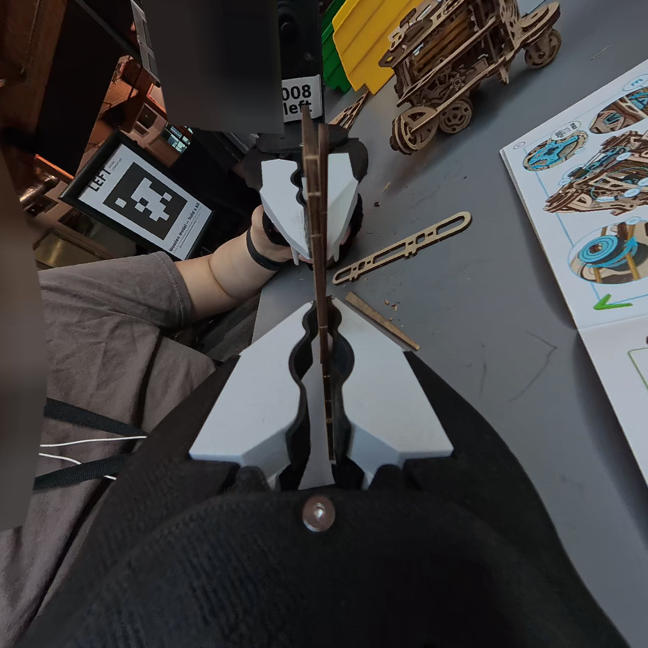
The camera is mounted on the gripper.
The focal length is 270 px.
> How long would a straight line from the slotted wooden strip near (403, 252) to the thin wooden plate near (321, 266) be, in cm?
Somewhere around 13.6 cm.
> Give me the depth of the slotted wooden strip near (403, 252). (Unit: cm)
Its depth is about 21.8 cm.
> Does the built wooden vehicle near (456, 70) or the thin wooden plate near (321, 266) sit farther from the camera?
The built wooden vehicle is further.
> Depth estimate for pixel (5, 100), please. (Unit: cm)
Roughly 390.4 cm from the viewpoint.
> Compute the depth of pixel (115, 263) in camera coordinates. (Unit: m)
The depth is 0.386 m.
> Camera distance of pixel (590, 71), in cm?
17.5 cm.
